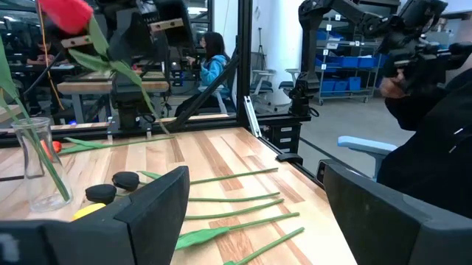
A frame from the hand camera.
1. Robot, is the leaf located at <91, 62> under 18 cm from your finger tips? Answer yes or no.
no
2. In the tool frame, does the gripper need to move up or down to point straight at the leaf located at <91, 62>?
up
